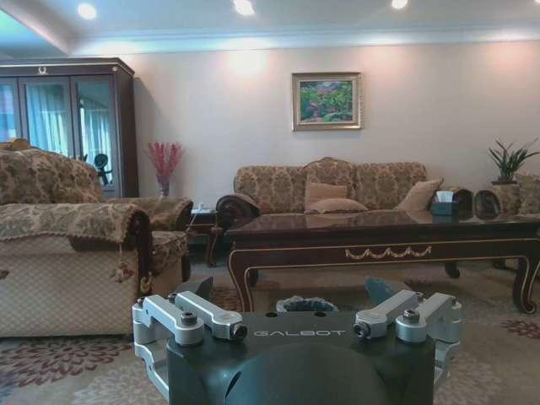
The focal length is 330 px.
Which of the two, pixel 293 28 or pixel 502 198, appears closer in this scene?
pixel 502 198

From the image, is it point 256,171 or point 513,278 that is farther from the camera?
point 256,171

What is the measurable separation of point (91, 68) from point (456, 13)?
152.62 inches

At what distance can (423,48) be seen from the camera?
3809 mm

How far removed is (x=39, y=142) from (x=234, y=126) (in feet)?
6.691

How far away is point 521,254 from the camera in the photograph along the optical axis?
1.754 meters

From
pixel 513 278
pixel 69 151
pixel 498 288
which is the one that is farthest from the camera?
pixel 69 151

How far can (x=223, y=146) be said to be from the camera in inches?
150.82

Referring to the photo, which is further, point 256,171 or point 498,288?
point 256,171

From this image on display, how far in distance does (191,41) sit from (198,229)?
2.222 metres

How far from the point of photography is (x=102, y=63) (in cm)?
332.9

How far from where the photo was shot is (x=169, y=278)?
6.764 ft

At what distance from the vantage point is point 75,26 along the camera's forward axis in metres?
3.552

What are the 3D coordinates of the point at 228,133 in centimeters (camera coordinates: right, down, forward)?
(-50.0, -83.8, 382.6)

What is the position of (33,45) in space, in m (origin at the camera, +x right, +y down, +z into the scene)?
(-2.544, -1.722, 3.515)

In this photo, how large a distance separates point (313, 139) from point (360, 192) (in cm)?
83.5

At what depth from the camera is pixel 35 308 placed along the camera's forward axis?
1.555 m

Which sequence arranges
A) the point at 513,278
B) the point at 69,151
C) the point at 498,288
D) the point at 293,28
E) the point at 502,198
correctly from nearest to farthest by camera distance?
the point at 498,288
the point at 513,278
the point at 502,198
the point at 69,151
the point at 293,28

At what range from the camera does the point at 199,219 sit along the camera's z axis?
3.029 metres

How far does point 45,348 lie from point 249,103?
3.034 metres

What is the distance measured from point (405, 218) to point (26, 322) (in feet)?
6.867

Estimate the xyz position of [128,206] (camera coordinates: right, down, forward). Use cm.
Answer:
(-61.9, -0.1, 143.3)

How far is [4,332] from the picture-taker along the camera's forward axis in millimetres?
1558
